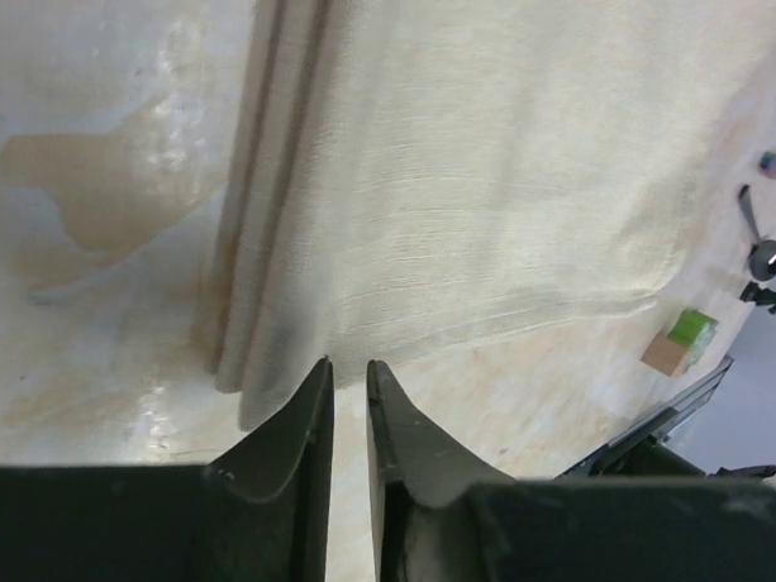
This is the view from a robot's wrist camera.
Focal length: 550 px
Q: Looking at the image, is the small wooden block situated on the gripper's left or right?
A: right
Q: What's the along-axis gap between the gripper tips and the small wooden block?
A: 161 mm
